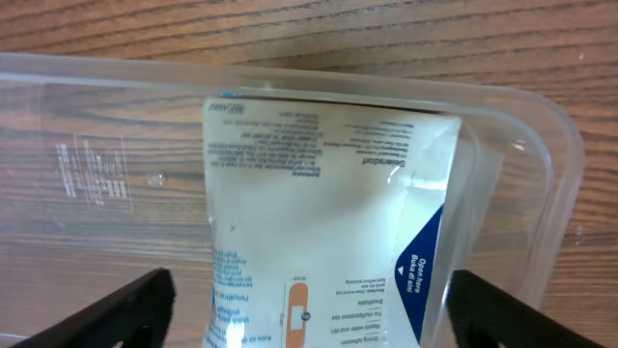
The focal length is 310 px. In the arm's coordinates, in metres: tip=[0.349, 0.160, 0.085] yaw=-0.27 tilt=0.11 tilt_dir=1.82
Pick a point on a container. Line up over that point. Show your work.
Container: pixel (103, 114)
Going straight down, the gripper lands at: (315, 180)
Offset right in the picture: about -0.123 m
Offset up in the picture: about 0.036 m
Picture right, in the arm's axes = (cos(yaw), sin(yaw)) = (cos(-0.27), sin(-0.27)) = (0.964, -0.267)
Picture up, in the arm's axes = (-sin(yaw), cos(yaw)) = (0.267, 0.964)
Move = offset right * picture right + offset up * picture up = -0.123 * (0.964, -0.267) + 0.036 * (0.267, 0.964) = (-0.109, 0.068) m
Goal = tip + move = (0.349, 0.160) + (-0.109, 0.068) = (0.240, 0.228) m
Length of the move = sqrt((-0.109)^2 + 0.068^2) = 0.128 m
Lined up before the move (within 0.02 m)? 0.128 >= 0.02, so no
